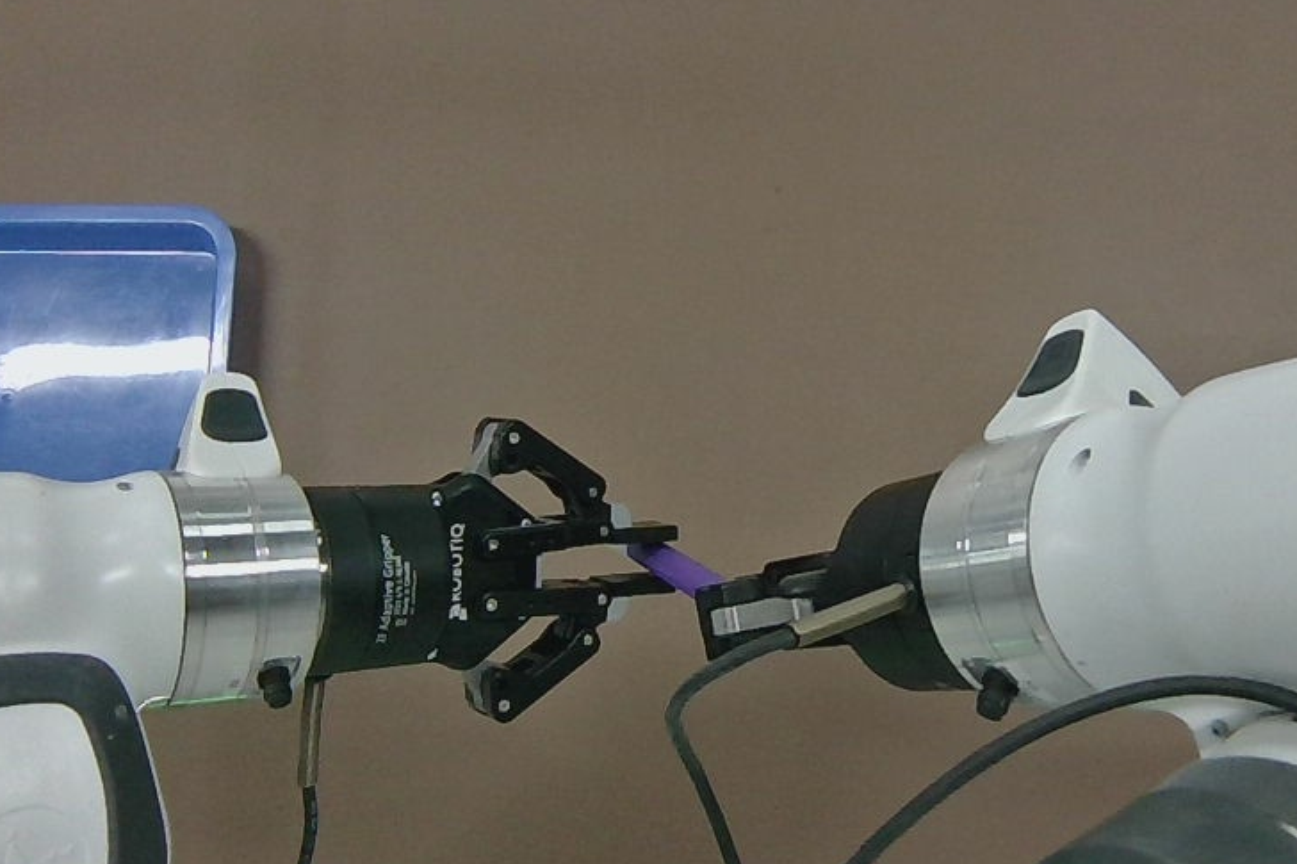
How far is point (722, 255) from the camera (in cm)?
89.8
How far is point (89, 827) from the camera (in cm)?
37.7
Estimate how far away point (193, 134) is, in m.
0.901
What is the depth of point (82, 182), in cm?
89.4
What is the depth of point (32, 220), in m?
0.872
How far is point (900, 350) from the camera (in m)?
0.891
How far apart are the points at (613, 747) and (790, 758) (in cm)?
12.4
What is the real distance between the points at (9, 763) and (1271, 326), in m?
0.812
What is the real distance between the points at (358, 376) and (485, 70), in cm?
25.0
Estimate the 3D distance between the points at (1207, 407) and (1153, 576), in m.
0.045
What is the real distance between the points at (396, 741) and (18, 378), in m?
0.380
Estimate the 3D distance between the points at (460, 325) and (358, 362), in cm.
7.8
